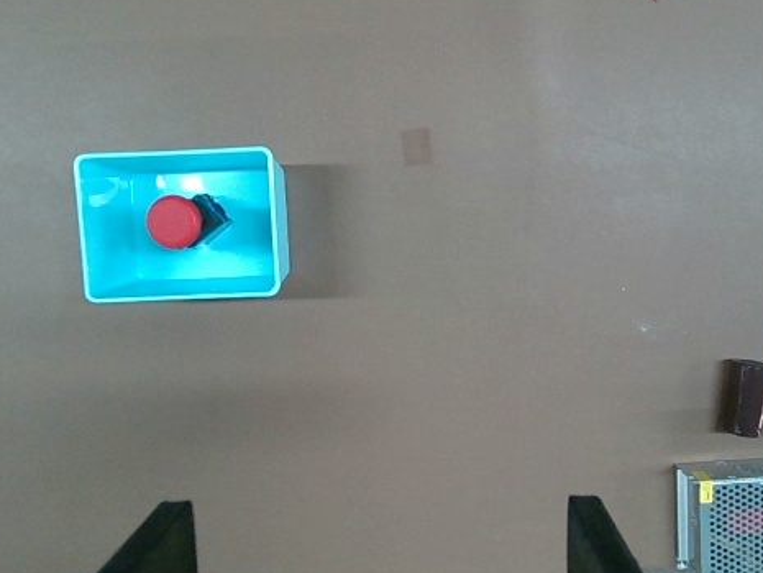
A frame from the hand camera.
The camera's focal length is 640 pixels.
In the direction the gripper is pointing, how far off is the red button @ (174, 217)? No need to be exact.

28 centimeters

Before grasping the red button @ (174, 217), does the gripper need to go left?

yes

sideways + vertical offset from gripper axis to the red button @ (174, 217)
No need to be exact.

16 centimeters left, 8 centimeters up

